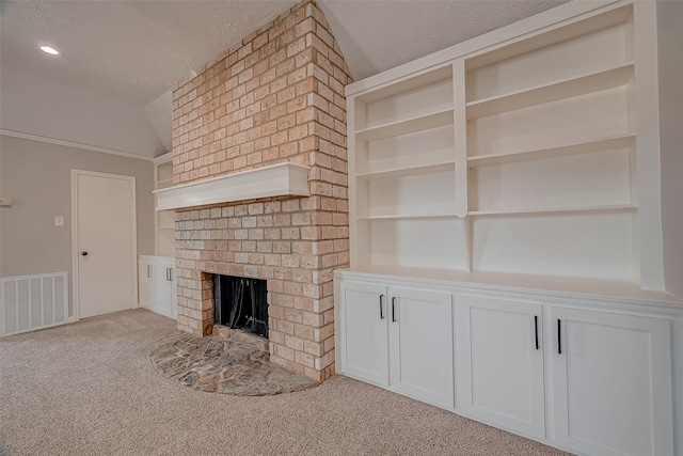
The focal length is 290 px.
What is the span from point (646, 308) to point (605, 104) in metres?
1.22

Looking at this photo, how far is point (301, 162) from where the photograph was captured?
86.1 inches

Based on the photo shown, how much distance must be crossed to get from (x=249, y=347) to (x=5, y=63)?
3.67 metres

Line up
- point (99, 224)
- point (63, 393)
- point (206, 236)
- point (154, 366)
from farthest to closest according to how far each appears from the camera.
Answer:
point (99, 224), point (206, 236), point (154, 366), point (63, 393)

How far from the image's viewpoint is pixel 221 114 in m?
2.75

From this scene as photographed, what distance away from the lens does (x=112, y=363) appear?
2.51 meters

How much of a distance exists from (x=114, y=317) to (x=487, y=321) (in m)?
4.43

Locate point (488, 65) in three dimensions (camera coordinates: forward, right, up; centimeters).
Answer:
(210, 105, 116)

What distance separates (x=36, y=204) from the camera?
3.45m

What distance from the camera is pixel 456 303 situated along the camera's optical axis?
5.78 feet

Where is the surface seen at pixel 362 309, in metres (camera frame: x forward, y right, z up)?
(2.15, 0.15, -0.60)

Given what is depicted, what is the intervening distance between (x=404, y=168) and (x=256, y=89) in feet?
4.68

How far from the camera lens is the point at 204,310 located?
304 centimetres

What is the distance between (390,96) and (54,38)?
9.68ft

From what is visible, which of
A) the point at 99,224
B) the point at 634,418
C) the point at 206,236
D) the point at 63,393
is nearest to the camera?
the point at 634,418

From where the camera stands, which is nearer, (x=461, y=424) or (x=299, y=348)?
(x=461, y=424)

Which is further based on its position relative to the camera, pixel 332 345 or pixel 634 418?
pixel 332 345

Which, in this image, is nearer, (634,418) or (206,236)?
(634,418)

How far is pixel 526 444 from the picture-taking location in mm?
1535

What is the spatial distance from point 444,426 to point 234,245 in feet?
6.90

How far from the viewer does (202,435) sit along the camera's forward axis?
5.36 feet

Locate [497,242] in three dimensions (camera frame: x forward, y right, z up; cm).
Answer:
(210, 112, -11)

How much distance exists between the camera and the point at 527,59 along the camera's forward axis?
196cm
